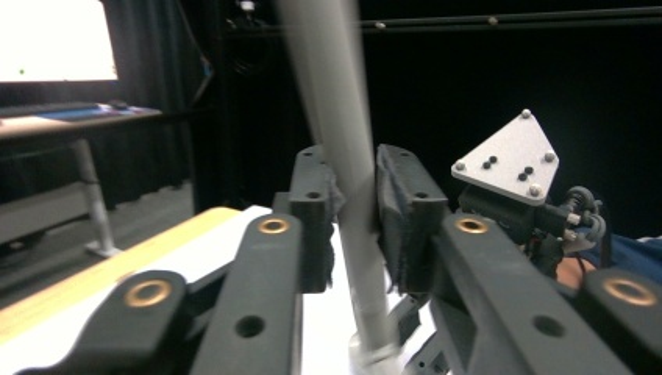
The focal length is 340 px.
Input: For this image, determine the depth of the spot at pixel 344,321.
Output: 1.2 feet.
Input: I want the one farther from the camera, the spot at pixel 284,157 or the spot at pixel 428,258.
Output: The spot at pixel 284,157.
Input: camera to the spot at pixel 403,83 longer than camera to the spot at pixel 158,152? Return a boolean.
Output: False
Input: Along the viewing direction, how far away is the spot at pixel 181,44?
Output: 7.8 feet.
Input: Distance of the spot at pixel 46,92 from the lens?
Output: 5.5 feet.
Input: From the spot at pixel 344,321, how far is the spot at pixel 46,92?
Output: 6.7 feet.
